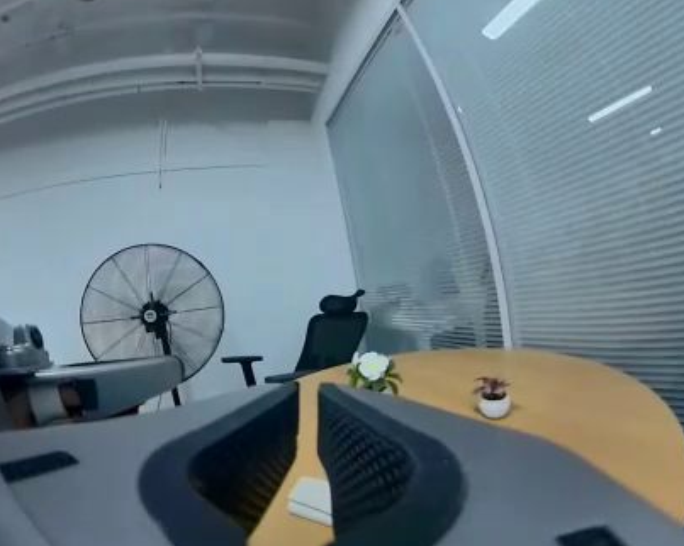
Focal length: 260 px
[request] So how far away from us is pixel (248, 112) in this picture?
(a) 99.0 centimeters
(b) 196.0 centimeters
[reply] b
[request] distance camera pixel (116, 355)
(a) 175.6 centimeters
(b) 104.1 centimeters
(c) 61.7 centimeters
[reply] b
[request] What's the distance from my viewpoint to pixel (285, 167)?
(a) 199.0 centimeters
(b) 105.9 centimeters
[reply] a
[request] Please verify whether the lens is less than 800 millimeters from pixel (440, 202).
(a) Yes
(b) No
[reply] b
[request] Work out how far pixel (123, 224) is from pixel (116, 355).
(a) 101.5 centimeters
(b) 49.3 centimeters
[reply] a
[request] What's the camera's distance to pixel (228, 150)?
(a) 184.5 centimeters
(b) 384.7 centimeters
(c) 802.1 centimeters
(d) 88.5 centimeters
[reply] a
